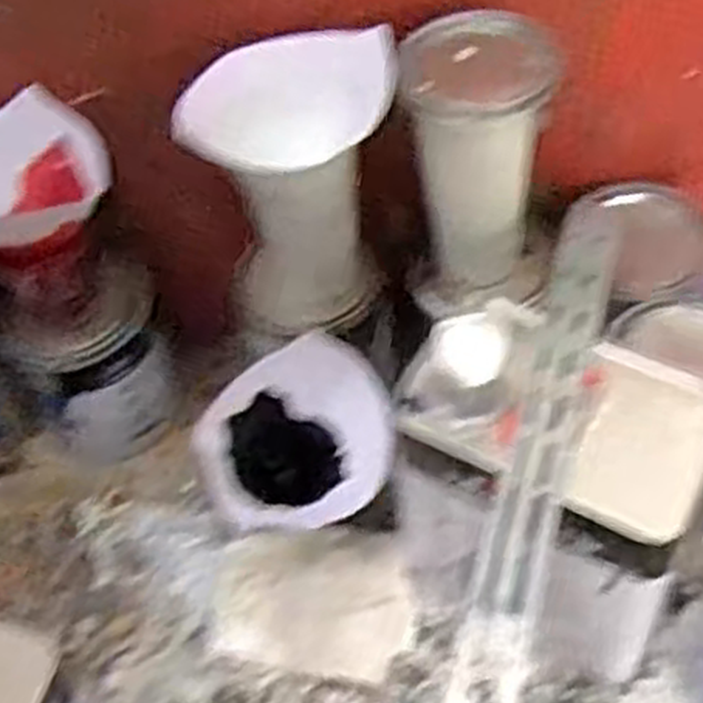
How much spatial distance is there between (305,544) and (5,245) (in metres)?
0.264

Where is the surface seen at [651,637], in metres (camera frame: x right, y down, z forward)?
(0.187, 0.175, 0.645)

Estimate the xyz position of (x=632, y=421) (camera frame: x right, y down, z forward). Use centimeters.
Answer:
(14.9, 3.6, 53.5)

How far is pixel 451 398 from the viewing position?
0.554 meters

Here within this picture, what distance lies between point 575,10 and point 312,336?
0.886ft

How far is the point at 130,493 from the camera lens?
75.0 cm

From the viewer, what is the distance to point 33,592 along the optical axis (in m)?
0.718

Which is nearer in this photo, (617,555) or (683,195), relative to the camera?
(617,555)

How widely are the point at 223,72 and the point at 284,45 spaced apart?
4.9 cm

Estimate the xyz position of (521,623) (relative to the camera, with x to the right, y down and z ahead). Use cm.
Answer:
(7.8, 12.2, 47.3)

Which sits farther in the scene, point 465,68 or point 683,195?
point 683,195

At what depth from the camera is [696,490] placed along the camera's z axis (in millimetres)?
514

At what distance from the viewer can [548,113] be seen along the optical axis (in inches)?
26.34

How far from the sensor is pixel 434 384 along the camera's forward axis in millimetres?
560

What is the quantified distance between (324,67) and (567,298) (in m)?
0.202

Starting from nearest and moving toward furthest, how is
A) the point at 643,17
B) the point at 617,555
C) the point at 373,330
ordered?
the point at 617,555 → the point at 643,17 → the point at 373,330

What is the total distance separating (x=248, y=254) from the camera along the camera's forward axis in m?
0.687

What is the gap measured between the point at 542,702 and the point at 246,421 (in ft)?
0.821

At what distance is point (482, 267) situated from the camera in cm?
65.6

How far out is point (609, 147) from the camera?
70.1cm

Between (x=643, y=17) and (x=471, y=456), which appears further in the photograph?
(x=643, y=17)

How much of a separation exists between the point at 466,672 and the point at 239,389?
0.816 feet

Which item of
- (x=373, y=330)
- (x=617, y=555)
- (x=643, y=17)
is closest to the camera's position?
(x=617, y=555)
